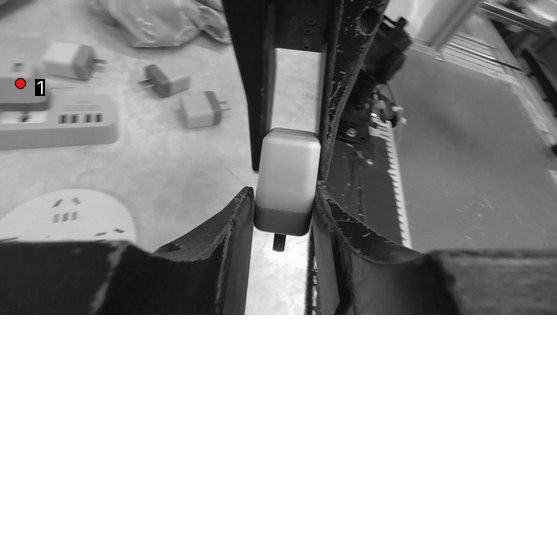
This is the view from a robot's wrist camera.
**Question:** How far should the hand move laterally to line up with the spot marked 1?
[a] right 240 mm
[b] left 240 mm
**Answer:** b

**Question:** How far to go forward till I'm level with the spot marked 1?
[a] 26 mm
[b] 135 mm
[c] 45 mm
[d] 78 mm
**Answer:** b

